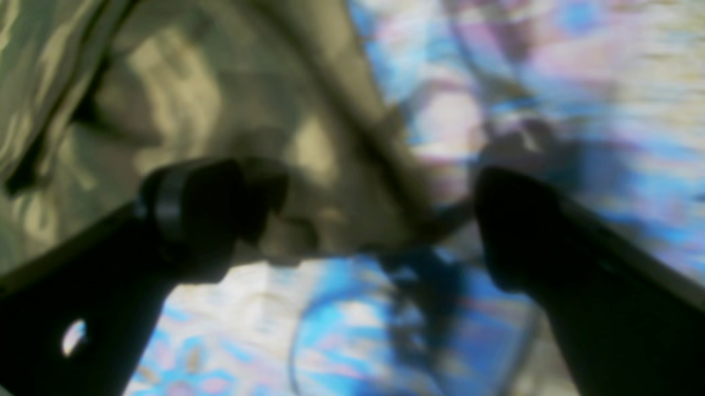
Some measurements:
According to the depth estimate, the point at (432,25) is 5.4in from the camera.
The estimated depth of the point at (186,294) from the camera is 6.5in.
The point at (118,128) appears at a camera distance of 4.8in.
